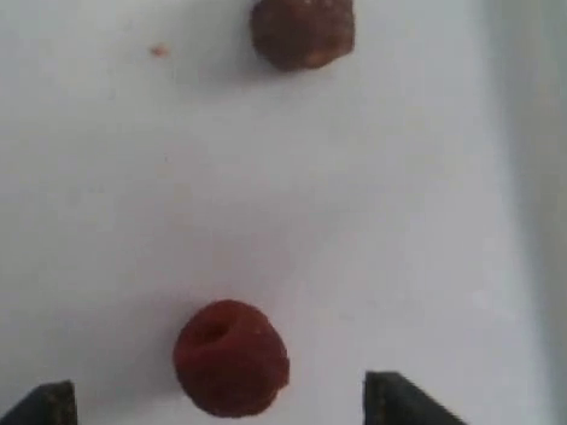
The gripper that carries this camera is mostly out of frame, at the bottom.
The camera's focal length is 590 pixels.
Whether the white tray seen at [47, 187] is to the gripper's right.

No.

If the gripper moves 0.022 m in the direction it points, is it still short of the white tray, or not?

Yes.

